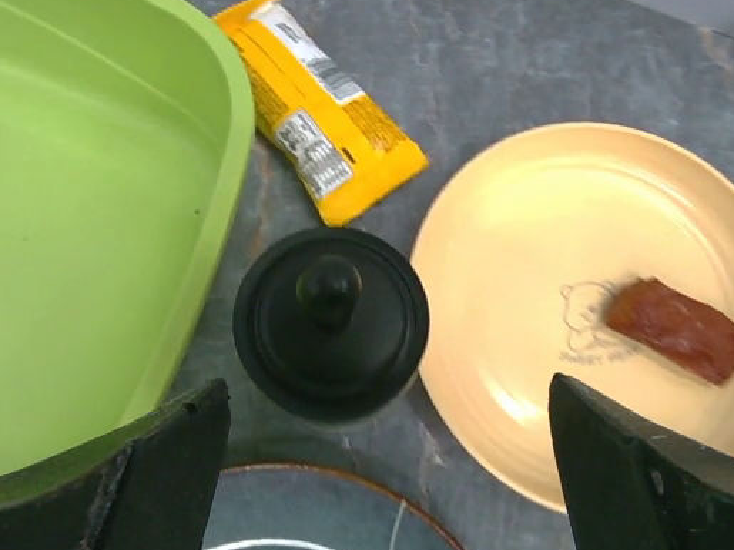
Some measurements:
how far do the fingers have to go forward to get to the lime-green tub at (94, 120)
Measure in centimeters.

18.8 centimeters

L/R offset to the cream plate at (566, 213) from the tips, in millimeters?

95 millimeters right

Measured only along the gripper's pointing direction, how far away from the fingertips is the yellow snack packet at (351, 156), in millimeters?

168 millimeters

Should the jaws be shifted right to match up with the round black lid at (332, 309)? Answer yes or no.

no

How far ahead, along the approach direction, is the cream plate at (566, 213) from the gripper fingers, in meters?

0.158 meters

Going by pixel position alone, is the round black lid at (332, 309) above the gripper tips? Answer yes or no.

yes

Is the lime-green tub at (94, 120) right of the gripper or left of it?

left

